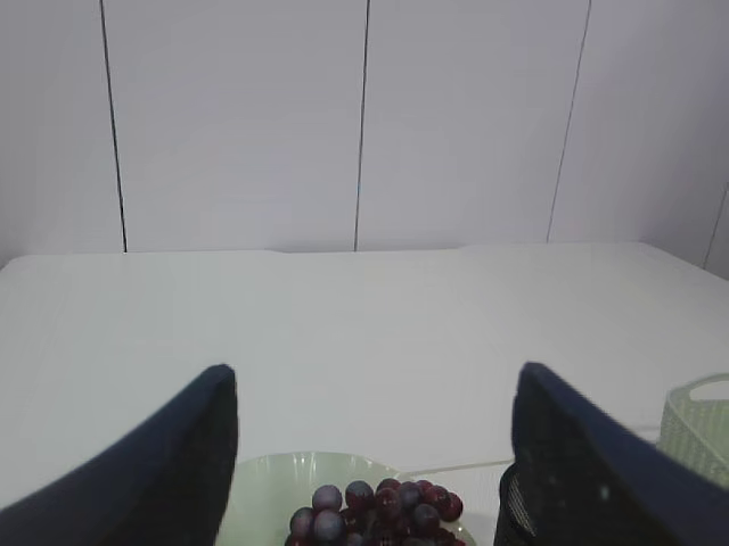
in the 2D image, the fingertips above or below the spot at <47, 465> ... above
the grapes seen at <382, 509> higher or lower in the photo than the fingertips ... lower
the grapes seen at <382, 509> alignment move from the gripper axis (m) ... right 0.007 and down 0.202
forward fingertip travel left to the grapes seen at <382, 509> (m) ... 0.170
